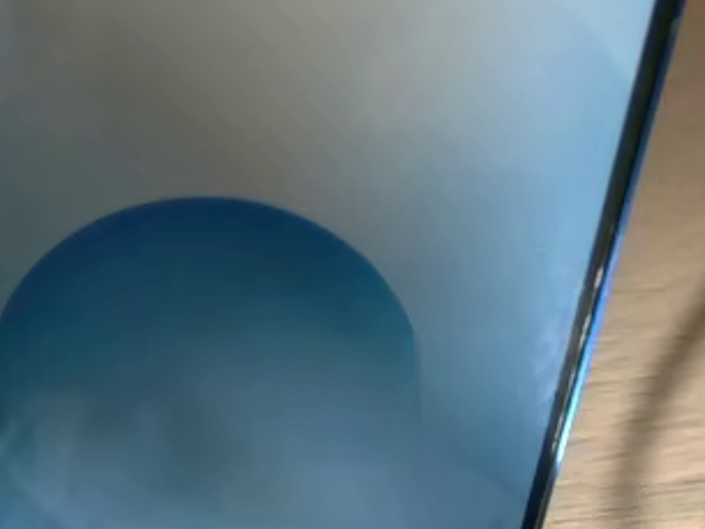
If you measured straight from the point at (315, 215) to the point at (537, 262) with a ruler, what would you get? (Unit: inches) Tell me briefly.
0.9 in or so.
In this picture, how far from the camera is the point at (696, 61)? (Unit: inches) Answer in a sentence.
Its depth is about 5.4 in.
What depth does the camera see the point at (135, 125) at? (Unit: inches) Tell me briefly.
Close to 2.6 in.
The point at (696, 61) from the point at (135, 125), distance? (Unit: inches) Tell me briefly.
Somewhere around 4.1 in.
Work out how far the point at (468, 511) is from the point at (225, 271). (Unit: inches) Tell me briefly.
Straight line: 1.6 in.
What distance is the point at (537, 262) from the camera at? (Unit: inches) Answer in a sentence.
It's roughly 3.0 in from the lens.
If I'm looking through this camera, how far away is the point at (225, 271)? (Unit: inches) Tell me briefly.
2.9 in.
